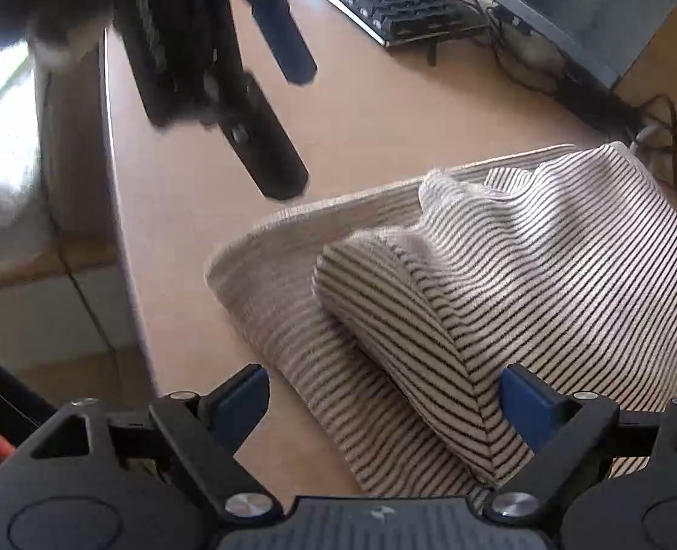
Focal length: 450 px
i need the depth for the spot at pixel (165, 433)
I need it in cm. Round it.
8 centimetres.
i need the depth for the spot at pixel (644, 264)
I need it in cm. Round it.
21 centimetres.
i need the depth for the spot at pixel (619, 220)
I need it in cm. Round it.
24 centimetres.
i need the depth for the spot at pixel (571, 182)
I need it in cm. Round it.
25 centimetres.
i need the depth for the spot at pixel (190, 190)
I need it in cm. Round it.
21 centimetres.
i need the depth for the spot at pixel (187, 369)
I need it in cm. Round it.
16 centimetres.
